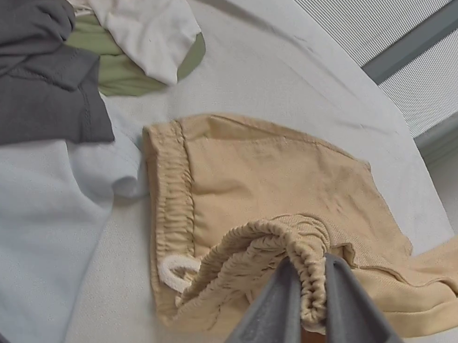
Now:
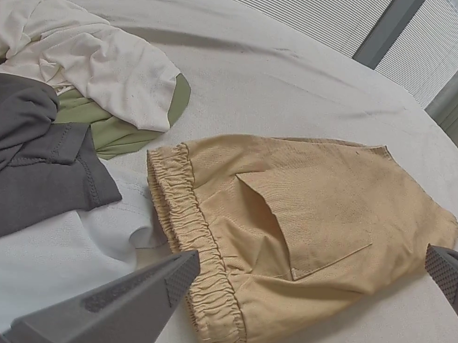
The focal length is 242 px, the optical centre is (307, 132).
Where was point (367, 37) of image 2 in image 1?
[381, 53]
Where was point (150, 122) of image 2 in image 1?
[159, 71]
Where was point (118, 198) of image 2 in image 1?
[110, 140]
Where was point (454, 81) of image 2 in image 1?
[449, 121]
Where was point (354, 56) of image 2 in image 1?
[364, 66]
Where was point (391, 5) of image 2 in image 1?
[414, 31]
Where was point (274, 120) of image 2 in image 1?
[276, 106]
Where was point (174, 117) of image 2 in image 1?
[183, 73]
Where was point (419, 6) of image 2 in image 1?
[440, 40]
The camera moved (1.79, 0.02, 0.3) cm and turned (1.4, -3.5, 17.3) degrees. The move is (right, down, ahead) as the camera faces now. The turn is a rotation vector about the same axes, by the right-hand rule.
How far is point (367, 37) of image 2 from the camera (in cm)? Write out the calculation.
In image 1: (381, 53)
Lens distortion: small
With the camera's turn undone = (381, 53) rotated by (-1.4, 3.5, -17.3) degrees = (370, 37)
Parallax in x = 370 - 367 = 3 px, too small to triangulate
Estimated depth ≈ 142.9 cm
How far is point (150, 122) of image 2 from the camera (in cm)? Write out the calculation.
In image 1: (159, 71)
Lens distortion: too large to triangulate
Estimated depth ≈ 23.3 cm
